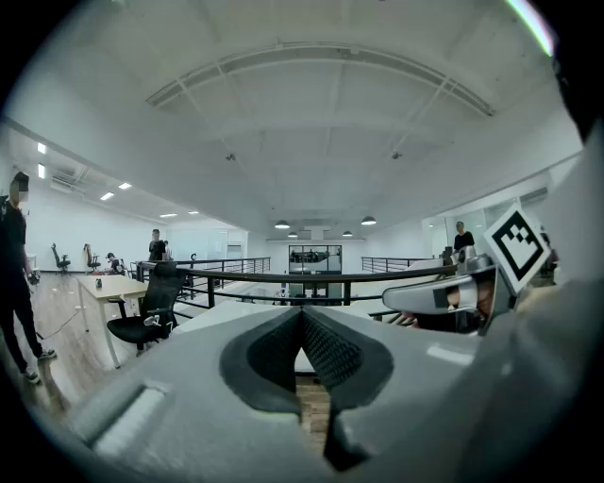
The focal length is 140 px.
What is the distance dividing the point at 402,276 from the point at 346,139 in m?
2.923

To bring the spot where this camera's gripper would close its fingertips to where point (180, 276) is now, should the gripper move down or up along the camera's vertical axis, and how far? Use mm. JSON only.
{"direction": "down", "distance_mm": 379}

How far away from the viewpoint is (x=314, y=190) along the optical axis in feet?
15.946

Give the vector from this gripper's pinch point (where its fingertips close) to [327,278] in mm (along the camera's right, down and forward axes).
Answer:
(240, 323, 1174)

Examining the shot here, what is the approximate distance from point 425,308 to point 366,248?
8.367 m

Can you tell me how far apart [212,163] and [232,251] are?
4117mm

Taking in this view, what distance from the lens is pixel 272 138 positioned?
266.9 centimetres

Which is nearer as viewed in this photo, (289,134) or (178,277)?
(178,277)

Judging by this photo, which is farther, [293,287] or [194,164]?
[293,287]

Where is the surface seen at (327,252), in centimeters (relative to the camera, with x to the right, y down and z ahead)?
(142.3, 74.8, 750.3)

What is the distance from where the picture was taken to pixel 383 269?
6065 millimetres

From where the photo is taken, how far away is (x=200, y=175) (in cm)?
268.4

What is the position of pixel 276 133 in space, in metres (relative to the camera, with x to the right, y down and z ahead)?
(-0.503, -2.183, 2.551)

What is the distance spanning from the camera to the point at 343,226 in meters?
7.739

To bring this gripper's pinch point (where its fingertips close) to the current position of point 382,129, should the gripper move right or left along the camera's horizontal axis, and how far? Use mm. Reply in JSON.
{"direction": "right", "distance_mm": 1634}

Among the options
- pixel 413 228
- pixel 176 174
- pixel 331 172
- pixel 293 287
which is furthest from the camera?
pixel 293 287

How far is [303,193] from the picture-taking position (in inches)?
201.65

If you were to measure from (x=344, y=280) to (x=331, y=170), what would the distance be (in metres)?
3.467

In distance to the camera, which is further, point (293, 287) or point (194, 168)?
point (293, 287)

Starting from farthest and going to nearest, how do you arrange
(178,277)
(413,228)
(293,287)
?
(293,287), (413,228), (178,277)

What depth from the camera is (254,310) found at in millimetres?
1029

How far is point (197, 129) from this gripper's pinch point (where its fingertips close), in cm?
358.6

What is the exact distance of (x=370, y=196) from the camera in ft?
16.641

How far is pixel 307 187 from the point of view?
4685mm

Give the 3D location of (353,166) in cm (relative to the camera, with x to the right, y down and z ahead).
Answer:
(142.9, -197.5, 354.3)

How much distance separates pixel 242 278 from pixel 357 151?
3573 mm

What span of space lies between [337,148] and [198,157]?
314.3cm
